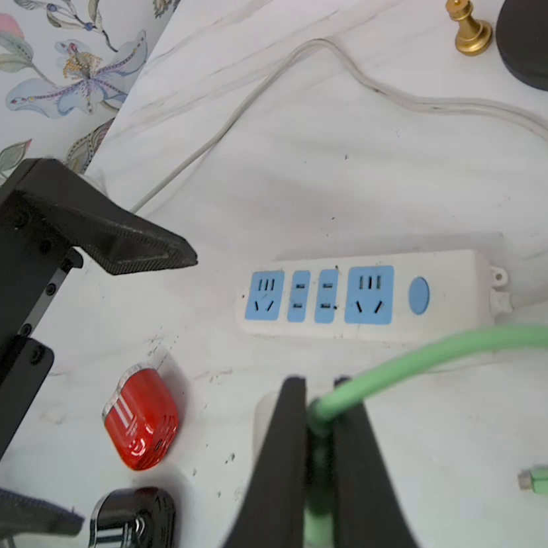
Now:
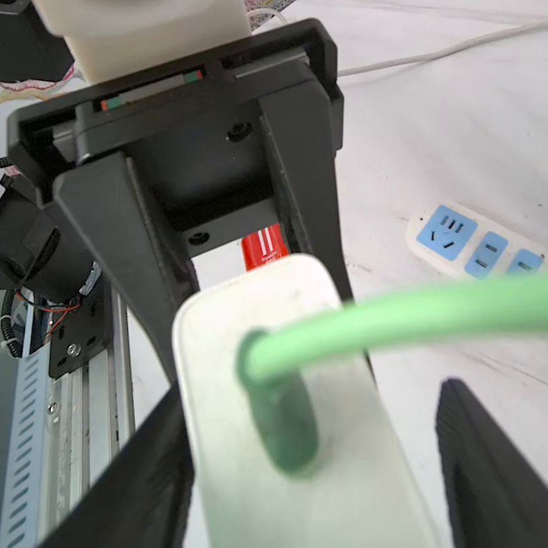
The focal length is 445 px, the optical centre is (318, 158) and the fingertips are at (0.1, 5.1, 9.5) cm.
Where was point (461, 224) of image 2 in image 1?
[273, 279]
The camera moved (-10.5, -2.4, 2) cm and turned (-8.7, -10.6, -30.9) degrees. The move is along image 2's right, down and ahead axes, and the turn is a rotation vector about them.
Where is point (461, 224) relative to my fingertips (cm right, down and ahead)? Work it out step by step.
Same point in image 1: (273, 279)
Lens distortion: small
Corrected for the turn = (273, 279) rotated by (8.7, 10.6, 30.9) degrees = (316, 194)
Shift in x = 316 - 461 = -145 px
Pixels from centre = 316 - 318 = -2 px
Depth = (focal length * move right - pixels from centre * move ahead) / shift = (445 * (-10.5) - (-2) * 2) / (-145) = (-4672.5 - (-4)) / (-145) = -4668.5 / (-145) = 32.2 cm
Right of the camera: about 10.4 cm
Down from the camera: about 4.4 cm
From the fingertips = (right, down, depth) - fingertips = (10.4, 4.4, 32.2) - (0.1, 5.1, 9.5) = (10.3, -0.7, 22.7) cm
Between the fingers? no
